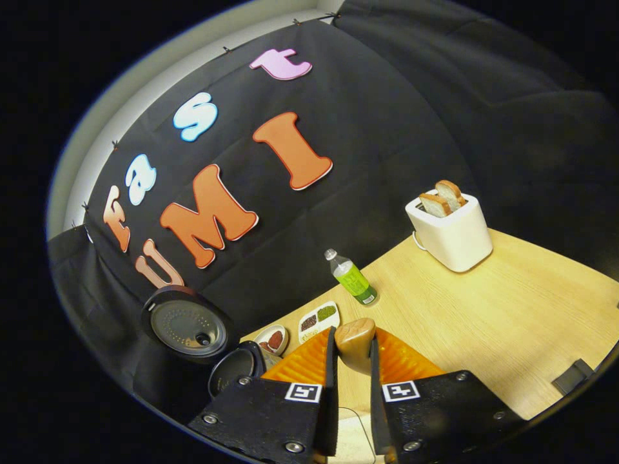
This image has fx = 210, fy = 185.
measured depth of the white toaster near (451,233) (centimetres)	32.7
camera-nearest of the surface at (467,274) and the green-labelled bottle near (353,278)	surface at (467,274)
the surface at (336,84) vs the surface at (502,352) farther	surface at (336,84)
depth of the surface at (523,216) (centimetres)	45.7
